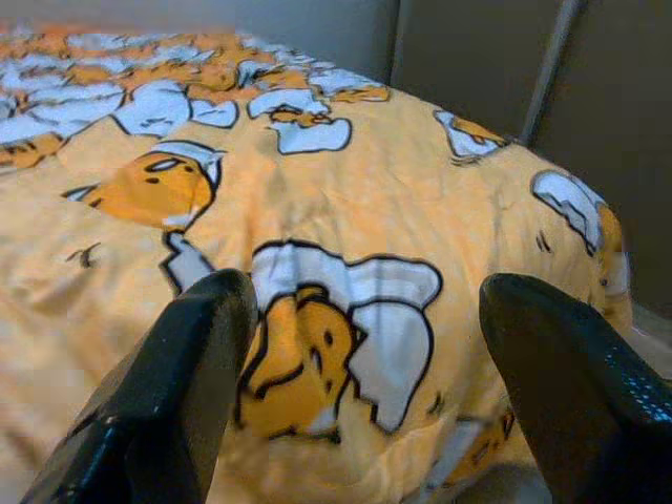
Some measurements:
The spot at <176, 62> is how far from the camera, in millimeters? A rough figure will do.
approximately 868 millimeters
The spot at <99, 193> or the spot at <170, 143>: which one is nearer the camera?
the spot at <99, 193>
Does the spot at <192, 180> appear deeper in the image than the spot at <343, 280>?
yes
